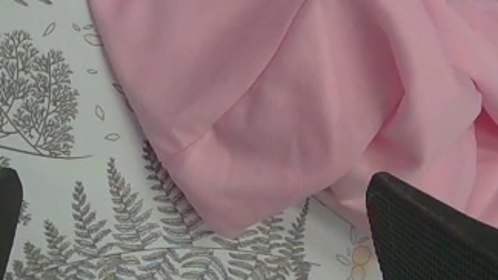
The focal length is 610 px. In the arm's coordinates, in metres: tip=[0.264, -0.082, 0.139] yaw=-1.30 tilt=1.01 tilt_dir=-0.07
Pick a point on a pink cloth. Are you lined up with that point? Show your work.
Pink cloth: pixel (289, 62)
Going straight down, the gripper lands at: (56, 166)
Gap right in the picture ≈ 0.076 m
Gap up in the picture ≈ 0.043 m
Picture right, in the arm's axes = (cos(yaw), sin(yaw)) = (cos(-1.30), sin(-1.30)) = (0.267, -0.964)
Picture up, in the arm's axes = (-sin(yaw), cos(yaw)) = (0.964, 0.267)
Move = gap right × picture right + gap up × picture up = 0.076 × (0.267, -0.964) + 0.043 × (0.964, 0.267) = (0.062, -0.062) m
New position = tip + move = (0.264, -0.082) + (0.062, -0.062) = (0.326, -0.144) m
Distance to move = √(0.062² + (-0.062)²) = 0.088 m
Lined up (within 0.02 m)? 0.088 ≥ 0.02, so no
